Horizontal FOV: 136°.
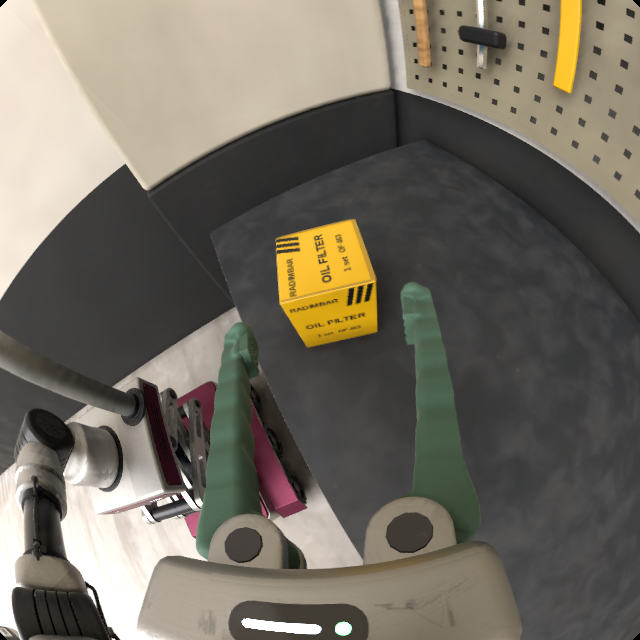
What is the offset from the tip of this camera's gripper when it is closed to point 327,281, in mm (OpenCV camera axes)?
(2, -33, 59)

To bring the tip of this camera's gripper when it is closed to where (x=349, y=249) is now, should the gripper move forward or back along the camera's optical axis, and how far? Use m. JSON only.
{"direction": "forward", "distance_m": 0.071}

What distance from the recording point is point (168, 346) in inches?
57.99

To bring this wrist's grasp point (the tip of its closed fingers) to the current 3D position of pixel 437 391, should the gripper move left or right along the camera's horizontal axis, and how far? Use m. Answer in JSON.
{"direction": "right", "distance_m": 0.032}

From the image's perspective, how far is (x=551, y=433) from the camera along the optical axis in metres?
0.203

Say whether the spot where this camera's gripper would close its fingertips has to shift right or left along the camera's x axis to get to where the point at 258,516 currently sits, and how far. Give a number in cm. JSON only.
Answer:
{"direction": "left", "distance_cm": 1.9}

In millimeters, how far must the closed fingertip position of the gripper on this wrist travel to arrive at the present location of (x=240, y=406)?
89

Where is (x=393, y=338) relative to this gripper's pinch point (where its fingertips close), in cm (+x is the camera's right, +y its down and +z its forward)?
(8.0, 2.2, 12.7)

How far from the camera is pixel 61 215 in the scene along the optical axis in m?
0.624

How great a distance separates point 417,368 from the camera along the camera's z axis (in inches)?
3.72

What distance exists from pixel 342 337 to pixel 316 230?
0.122 m

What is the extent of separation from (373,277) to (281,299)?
0.082 m

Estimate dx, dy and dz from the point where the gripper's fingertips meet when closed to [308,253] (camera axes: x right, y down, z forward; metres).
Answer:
(-0.015, -0.063, 0.079)

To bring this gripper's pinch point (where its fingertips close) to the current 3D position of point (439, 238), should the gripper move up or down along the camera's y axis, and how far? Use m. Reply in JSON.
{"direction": "up", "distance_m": 0.119}

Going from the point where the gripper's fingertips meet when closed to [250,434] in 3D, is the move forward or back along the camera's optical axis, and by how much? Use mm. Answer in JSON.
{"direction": "back", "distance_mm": 81}

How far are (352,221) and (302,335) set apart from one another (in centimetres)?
13.1

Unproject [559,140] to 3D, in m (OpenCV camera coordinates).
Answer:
(0.344, -0.258, 0.213)

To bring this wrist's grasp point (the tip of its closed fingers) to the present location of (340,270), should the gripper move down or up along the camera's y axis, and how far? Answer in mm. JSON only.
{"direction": "up", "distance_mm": 43}

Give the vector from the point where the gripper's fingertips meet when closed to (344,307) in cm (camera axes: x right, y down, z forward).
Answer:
(1.8, -1.1, 7.8)

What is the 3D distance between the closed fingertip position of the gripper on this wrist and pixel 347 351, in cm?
13.9
